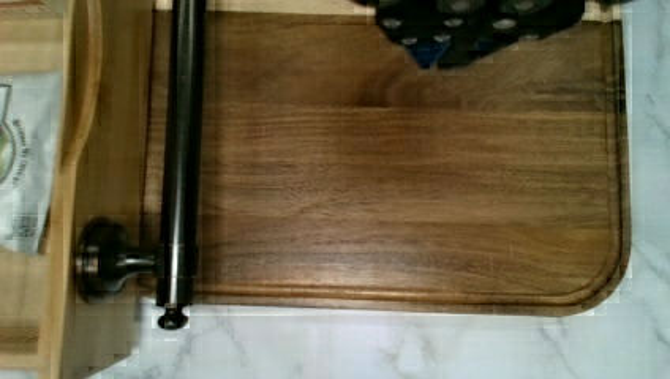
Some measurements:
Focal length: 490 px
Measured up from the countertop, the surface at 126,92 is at 52 millimetres.
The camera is 371 millimetres above the countertop.
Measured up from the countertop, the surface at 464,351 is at 0 millimetres.
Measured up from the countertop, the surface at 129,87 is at 48 millimetres.
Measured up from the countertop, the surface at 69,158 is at 108 millimetres.
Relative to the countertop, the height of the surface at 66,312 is 108 millimetres.
